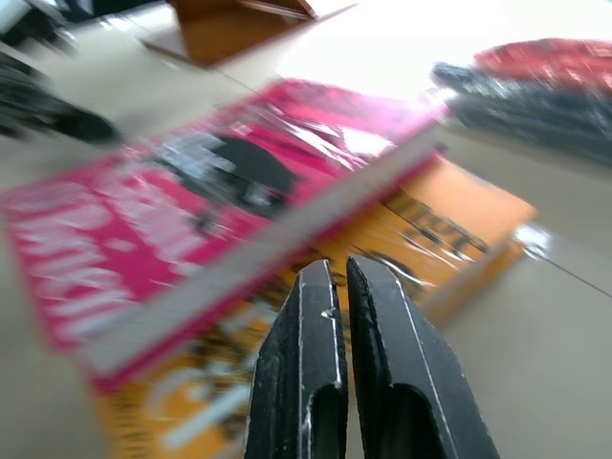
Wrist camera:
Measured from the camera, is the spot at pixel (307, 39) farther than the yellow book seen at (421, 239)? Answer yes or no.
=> yes
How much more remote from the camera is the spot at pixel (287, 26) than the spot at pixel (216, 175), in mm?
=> 311 millimetres
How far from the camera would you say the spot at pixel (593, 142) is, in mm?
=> 235 millimetres
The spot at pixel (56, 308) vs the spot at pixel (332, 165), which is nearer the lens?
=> the spot at pixel (56, 308)
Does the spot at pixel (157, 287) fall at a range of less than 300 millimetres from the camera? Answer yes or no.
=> yes
